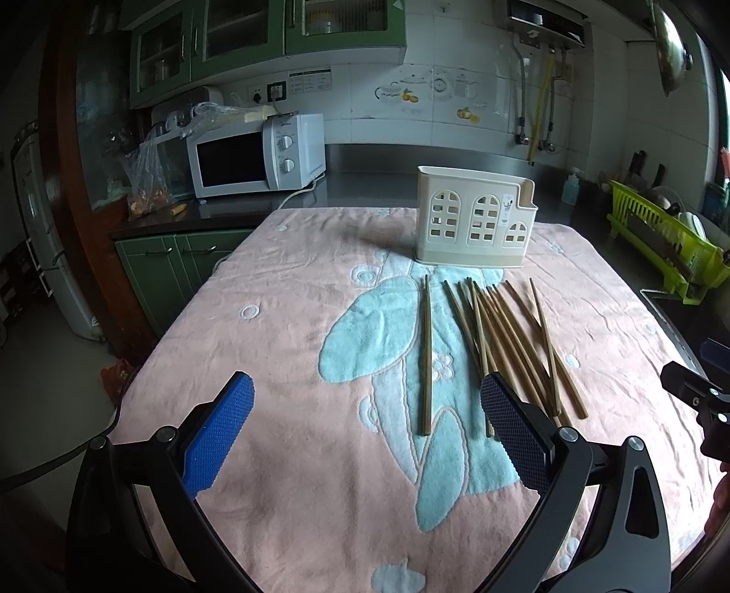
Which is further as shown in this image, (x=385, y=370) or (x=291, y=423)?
(x=385, y=370)

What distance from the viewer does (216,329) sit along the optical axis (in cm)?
31.3

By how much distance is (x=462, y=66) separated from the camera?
80.2 centimetres

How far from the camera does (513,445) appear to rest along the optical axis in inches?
2.93

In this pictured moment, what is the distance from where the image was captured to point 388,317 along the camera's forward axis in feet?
1.10

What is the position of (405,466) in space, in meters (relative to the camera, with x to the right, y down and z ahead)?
(0.030, 0.136, 0.192)

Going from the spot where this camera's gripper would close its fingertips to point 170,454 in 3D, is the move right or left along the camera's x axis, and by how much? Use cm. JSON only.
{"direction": "left", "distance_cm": 5.4}

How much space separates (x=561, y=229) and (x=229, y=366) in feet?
2.49

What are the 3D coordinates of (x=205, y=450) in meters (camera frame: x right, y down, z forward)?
(-0.050, 0.047, 0.065)

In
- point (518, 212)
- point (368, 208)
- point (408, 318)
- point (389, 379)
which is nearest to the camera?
point (389, 379)

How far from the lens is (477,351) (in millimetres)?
282

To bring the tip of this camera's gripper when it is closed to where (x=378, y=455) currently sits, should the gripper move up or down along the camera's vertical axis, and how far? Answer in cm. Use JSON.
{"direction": "down", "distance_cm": 9.4}

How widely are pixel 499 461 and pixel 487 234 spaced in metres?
0.32

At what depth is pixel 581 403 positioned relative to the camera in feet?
0.70

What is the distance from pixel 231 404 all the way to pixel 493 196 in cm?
40.0

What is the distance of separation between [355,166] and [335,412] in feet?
3.51

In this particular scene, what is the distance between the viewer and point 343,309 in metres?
0.35

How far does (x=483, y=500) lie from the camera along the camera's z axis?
0.528 ft

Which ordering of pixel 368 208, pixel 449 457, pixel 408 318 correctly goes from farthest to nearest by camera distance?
1. pixel 368 208
2. pixel 408 318
3. pixel 449 457

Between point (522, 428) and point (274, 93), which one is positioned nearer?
point (522, 428)

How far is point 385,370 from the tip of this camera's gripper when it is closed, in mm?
150

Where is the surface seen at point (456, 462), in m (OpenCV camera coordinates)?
(0.072, 0.136, 0.192)

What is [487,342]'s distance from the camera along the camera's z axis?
0.29 metres

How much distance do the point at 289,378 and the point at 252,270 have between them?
22.9cm

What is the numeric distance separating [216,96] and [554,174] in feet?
4.94

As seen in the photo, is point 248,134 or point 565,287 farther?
point 248,134

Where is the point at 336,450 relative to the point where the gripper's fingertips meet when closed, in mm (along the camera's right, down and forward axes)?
(-25, 91, 72)
